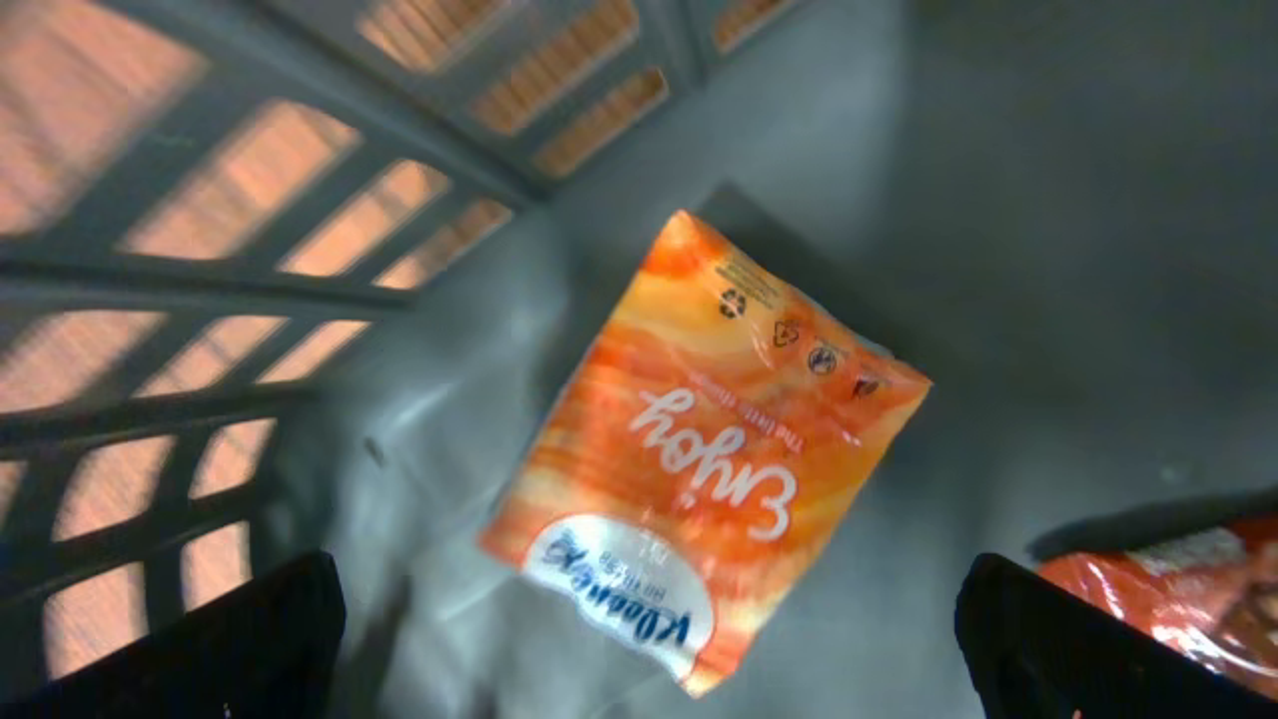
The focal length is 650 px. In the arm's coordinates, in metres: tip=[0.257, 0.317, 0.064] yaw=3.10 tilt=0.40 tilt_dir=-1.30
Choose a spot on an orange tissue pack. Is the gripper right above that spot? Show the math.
Orange tissue pack: pixel (733, 408)
Going straight down, the gripper lands at: (650, 550)
Error right in the image: about 0.014 m
Error up in the image: about 0.025 m
Image right, in the arm's axes = (cos(yaw), sin(yaw)) = (cos(3.10), sin(3.10)) = (-0.999, 0.042)
Image up, in the arm's axes = (-sin(yaw), cos(yaw)) = (-0.042, -0.999)
Move = error right * image right + error up * image up = 0.014 * (-0.999, 0.042) + 0.025 * (-0.042, -0.999) = (-0.015, -0.024) m
New position = tip + move = (0.257, 0.317) + (-0.015, -0.024) = (0.242, 0.293) m
Length of the move = sqrt((-0.015)^2 + (-0.024)^2) = 0.028 m
Lined up (within 0.02 m)? 0.028 >= 0.02, so no
